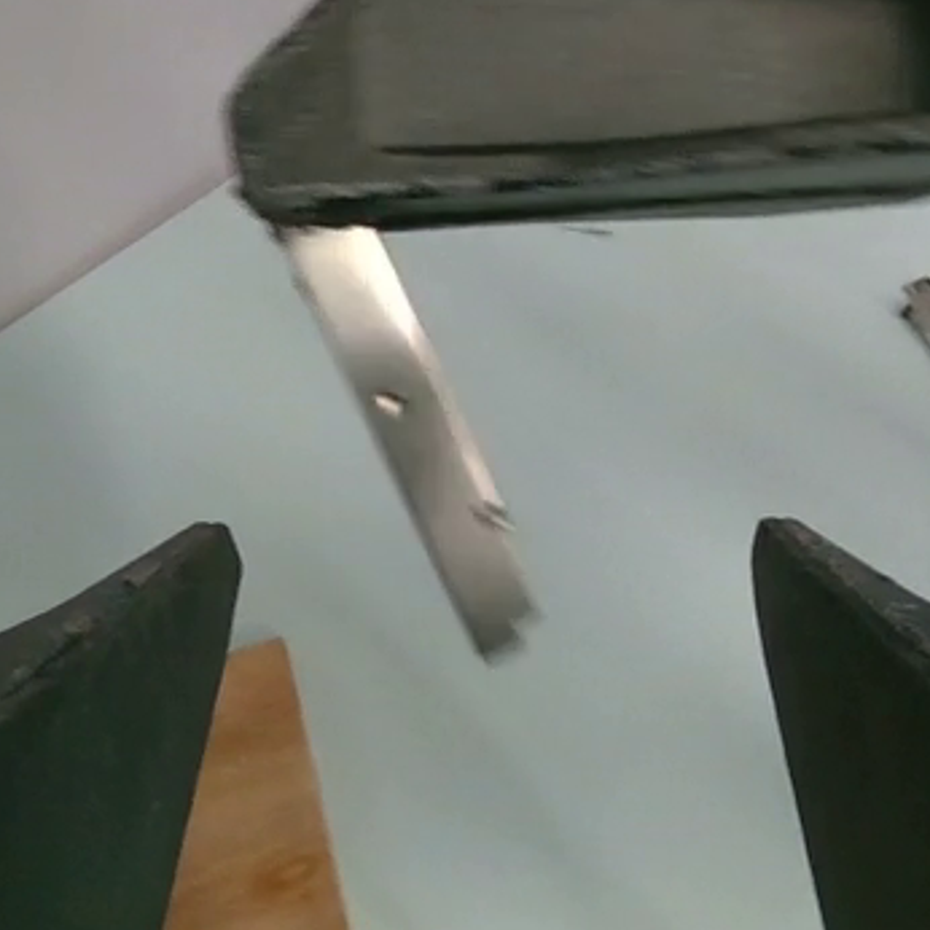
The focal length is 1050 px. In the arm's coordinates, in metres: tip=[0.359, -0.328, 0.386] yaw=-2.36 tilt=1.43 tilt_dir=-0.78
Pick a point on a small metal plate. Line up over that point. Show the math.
Small metal plate: at (342, 267)
Going straight down, the gripper lands at: (515, 894)
Offset right in the image ≈ -0.014 m
Offset up in the image ≈ 0.007 m
Image right, in the arm's axes = (cos(yaw), sin(yaw)) = (cos(-2.36), sin(-2.36)) = (-0.710, -0.704)
Image up, in the arm's axes = (-sin(yaw), cos(yaw)) = (0.704, -0.710)
Move = offset right · image right + offset up · image up = -0.014 · (-0.710, -0.704) + 0.007 · (0.704, -0.710) = (0.015, 0.005) m
Target = tip + move = (0.359, -0.328) + (0.015, 0.005) = (0.374, -0.323) m
Distance to move = √(0.015² + 0.005²) = 0.016 m
Already lined up (within 0.02 m)? 0.016 < 0.02, so yes
